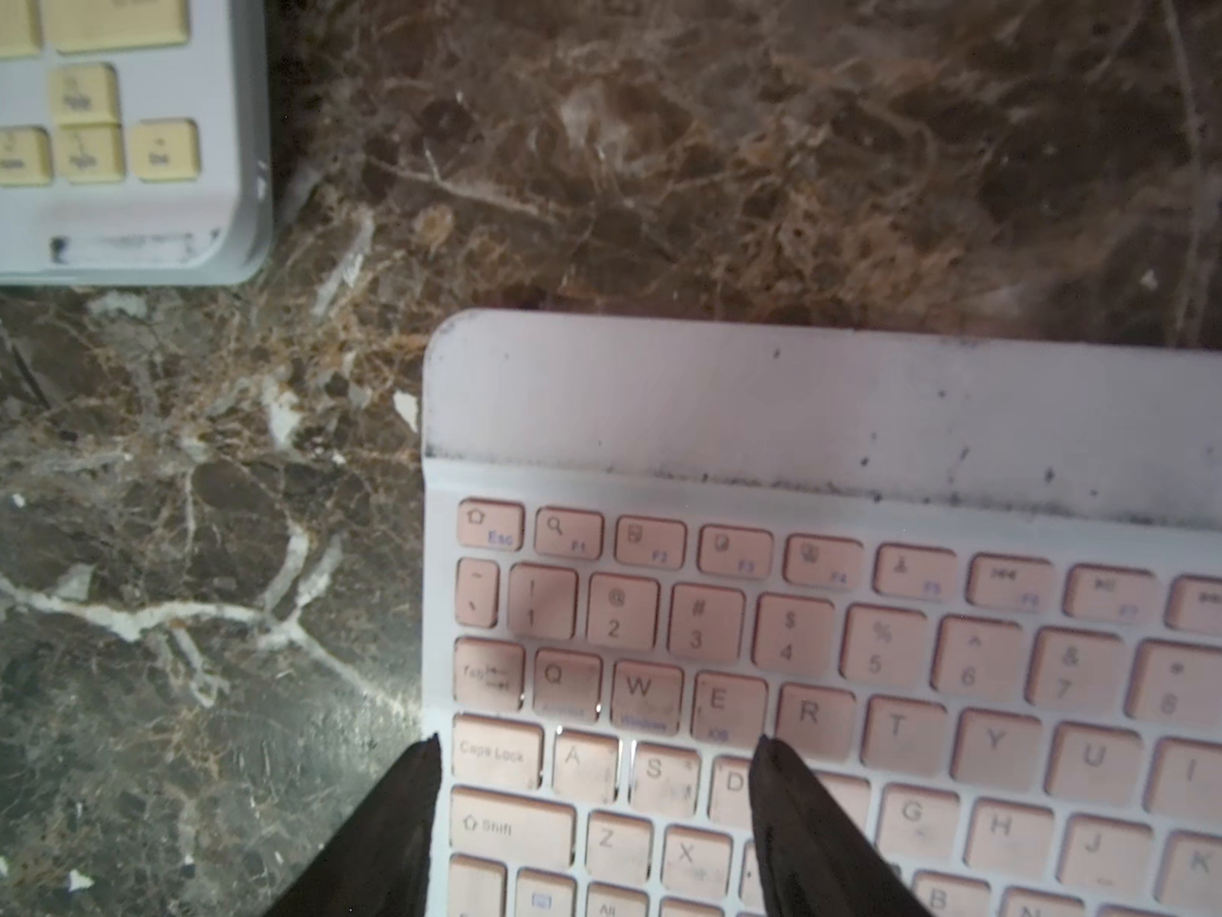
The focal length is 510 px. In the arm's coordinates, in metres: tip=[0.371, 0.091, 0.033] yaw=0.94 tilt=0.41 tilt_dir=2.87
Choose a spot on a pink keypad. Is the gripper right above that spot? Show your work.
Pink keypad: pixel (897, 633)
Spot straight below the gripper: (606, 716)
Gap right in the image ≈ 0.058 m
Gap up in the image ≈ 0.021 m
Image right, in the arm's axes = (cos(yaw), sin(yaw)) = (cos(0.94), sin(0.94)) = (0.590, 0.808)
Image up, in the arm's axes = (-sin(yaw), cos(yaw)) = (-0.808, 0.590)
Move = gap right · image right + gap up · image up = 0.058 · (0.590, 0.808) + 0.021 · (-0.808, 0.590) = (0.017, 0.059) m
Target = tip + move = (0.371, 0.091) + (0.017, 0.059) = (0.388, 0.150) m
Length of the move = √(0.017² + 0.059²) = 0.061 m
Lined up (within 0.02 m)? 0.061 ≥ 0.02, so no
